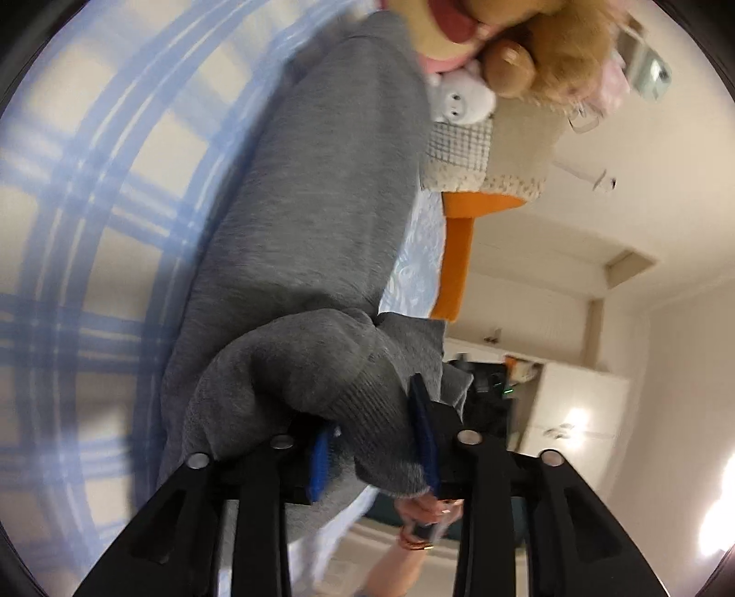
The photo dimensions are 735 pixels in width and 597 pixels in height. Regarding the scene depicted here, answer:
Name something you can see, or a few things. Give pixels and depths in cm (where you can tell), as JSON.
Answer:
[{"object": "blue plaid bed sheet", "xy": [91, 229]}, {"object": "large grey sweatshirt-like garment", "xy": [321, 207], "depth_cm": 14.6}, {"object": "orange headboard", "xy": [460, 256], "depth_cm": 104.2}]

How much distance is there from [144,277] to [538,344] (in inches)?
108.39

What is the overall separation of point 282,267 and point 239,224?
1.22 inches

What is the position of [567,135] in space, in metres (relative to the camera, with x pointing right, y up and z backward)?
(0.769, 0.712, -0.731)

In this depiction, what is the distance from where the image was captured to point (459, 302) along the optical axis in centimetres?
104.6

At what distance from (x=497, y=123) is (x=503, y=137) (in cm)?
4.0

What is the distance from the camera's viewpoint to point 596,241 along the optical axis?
5.276 feet

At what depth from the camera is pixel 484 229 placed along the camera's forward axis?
1995 millimetres

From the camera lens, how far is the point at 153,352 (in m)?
0.10

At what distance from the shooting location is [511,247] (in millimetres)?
2156

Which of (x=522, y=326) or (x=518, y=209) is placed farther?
(x=522, y=326)

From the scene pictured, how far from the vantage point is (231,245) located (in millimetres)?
119

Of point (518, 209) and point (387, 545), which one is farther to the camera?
point (387, 545)

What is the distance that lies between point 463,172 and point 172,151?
62.2 centimetres

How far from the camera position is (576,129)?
67.7 centimetres

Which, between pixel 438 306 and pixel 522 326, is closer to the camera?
pixel 438 306

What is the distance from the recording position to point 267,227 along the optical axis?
0.12 m

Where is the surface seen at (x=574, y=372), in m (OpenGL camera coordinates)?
(1.598, -0.438, -1.768)
